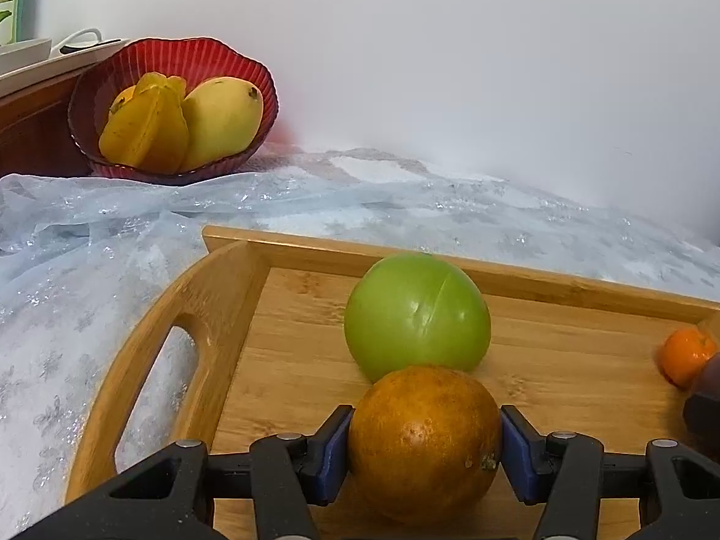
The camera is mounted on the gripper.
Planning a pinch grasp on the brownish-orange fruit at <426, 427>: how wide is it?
0.043 m.

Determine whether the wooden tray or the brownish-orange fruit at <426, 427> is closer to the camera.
The brownish-orange fruit.

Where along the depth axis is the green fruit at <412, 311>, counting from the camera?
0.169 m.

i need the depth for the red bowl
0.419 m.

